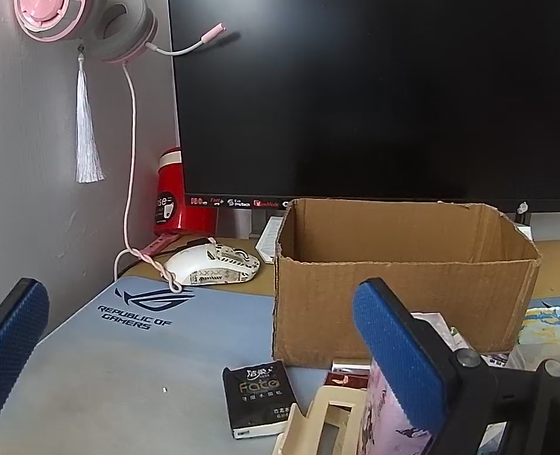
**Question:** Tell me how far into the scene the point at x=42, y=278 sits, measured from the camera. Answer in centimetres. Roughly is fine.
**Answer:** Around 33 cm.

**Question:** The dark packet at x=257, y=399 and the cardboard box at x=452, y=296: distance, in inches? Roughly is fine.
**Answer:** Best guess: 6 in.

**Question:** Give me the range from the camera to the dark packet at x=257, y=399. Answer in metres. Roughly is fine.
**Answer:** Depth: 0.24 m.

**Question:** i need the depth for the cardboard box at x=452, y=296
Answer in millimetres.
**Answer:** That's 248 mm.

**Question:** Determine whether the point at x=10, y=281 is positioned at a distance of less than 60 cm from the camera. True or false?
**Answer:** true

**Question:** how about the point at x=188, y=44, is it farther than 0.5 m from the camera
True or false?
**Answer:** false

